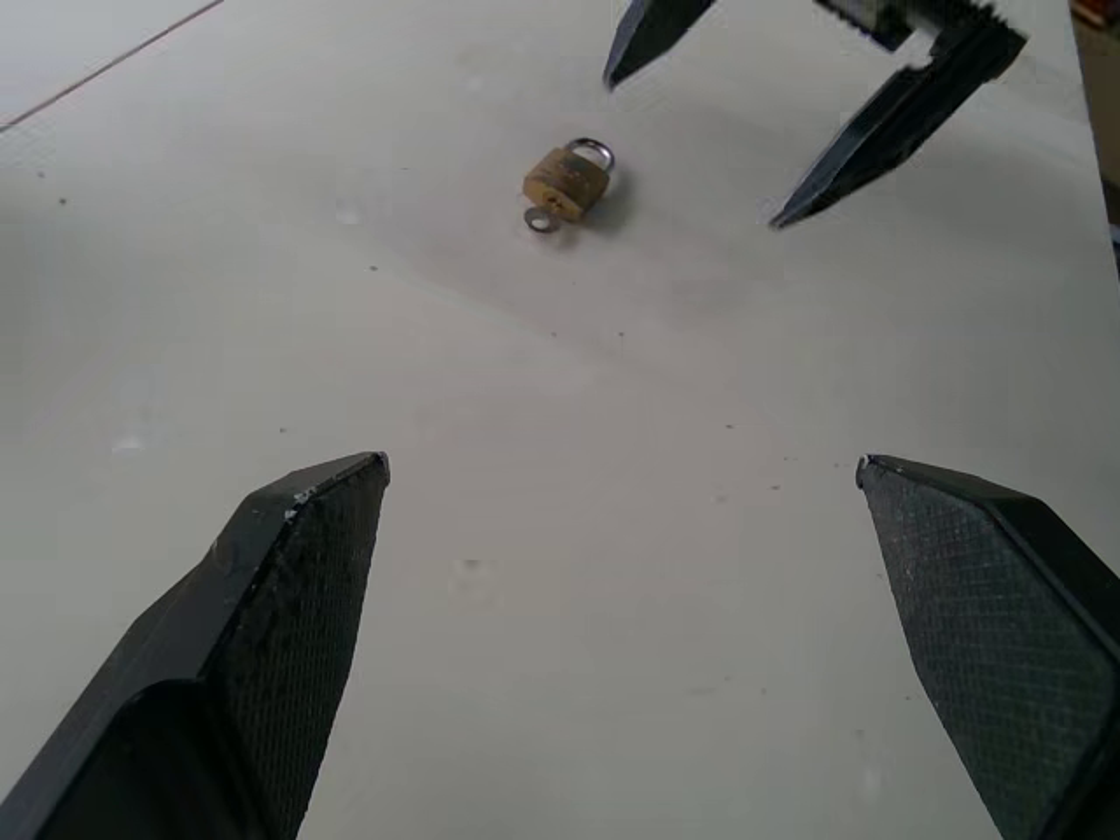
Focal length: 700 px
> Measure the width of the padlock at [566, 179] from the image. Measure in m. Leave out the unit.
0.02
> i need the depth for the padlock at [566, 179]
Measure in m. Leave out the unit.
0.23
